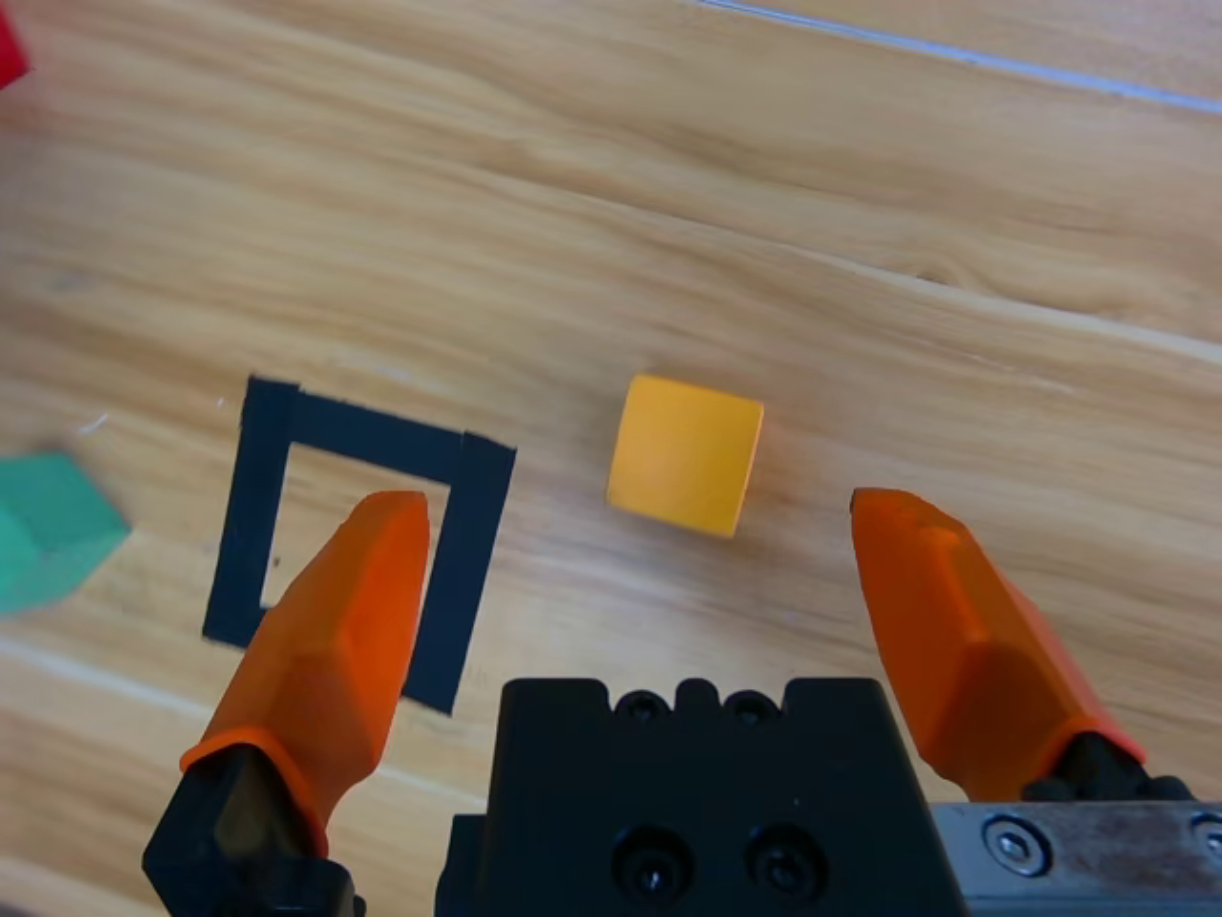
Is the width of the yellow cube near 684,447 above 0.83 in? yes
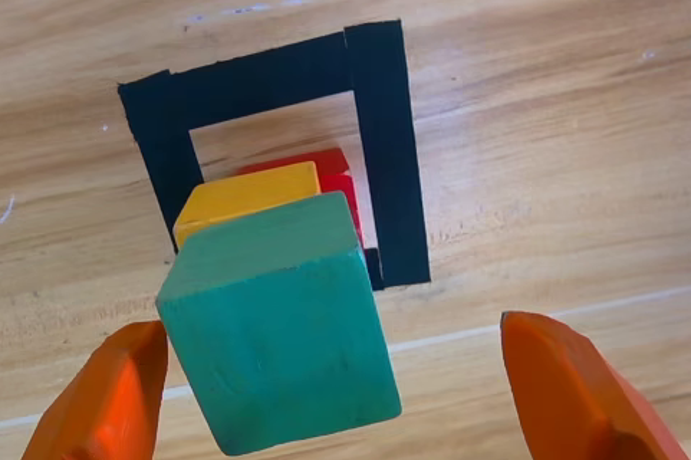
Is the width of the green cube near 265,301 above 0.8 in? yes
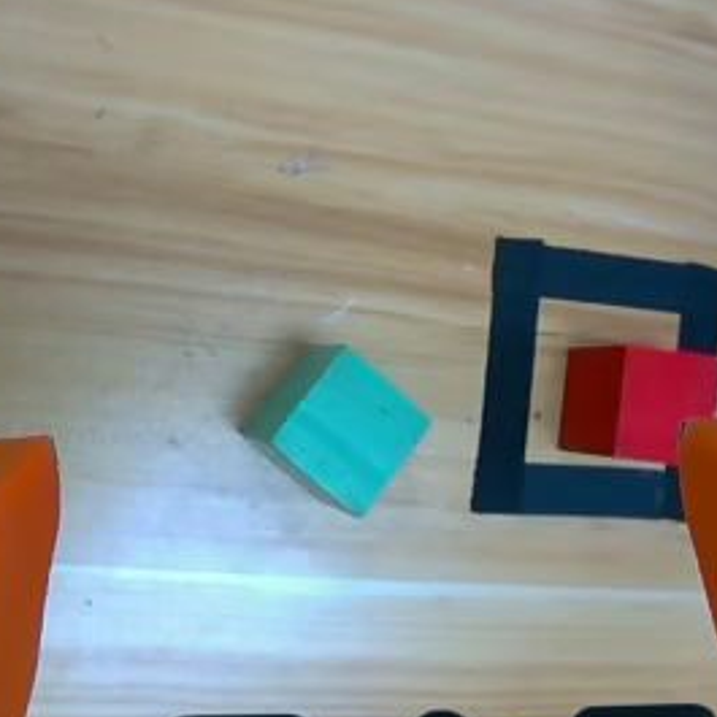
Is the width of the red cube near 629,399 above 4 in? no
